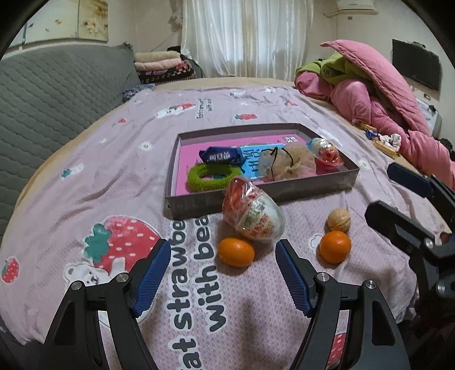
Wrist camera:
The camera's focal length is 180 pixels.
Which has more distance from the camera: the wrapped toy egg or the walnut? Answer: The wrapped toy egg.
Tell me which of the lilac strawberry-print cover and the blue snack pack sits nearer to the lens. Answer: The blue snack pack.
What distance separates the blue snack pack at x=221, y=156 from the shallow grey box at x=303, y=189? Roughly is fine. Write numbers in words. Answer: One hundred twenty-nine millimetres.
